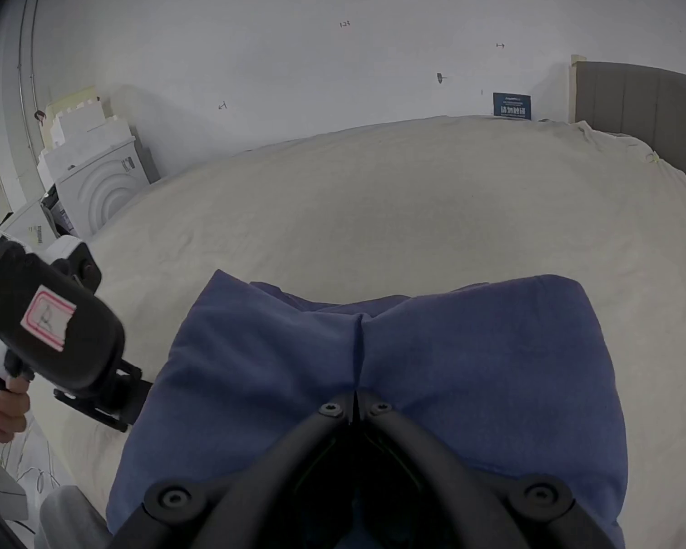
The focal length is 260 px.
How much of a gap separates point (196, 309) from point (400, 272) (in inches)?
5.93

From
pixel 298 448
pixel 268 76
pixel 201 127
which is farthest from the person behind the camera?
pixel 201 127

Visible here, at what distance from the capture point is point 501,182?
0.280 metres

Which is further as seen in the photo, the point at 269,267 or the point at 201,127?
the point at 201,127

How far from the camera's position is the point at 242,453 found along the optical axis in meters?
0.100

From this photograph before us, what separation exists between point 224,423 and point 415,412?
97 mm

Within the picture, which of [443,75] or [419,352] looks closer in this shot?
[419,352]

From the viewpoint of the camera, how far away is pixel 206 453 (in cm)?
9.8

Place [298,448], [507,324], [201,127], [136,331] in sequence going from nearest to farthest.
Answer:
1. [298,448]
2. [507,324]
3. [136,331]
4. [201,127]

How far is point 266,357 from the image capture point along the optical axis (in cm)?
13.6

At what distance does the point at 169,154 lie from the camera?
1191mm

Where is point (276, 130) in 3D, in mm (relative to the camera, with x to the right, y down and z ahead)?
(-311, -658, 1048)

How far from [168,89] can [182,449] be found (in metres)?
1.607

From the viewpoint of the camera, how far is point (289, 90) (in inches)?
36.20

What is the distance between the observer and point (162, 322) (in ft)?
0.690

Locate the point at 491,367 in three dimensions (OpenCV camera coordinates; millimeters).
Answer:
(73, 46, 108)

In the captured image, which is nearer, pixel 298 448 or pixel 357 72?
pixel 298 448

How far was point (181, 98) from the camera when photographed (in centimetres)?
97.1

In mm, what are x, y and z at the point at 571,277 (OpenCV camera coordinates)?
(179, 1, 150)

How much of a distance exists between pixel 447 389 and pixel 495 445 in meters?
0.036

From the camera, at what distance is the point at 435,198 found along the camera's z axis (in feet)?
0.903

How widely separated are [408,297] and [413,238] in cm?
7.3

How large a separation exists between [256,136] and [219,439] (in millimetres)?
1272
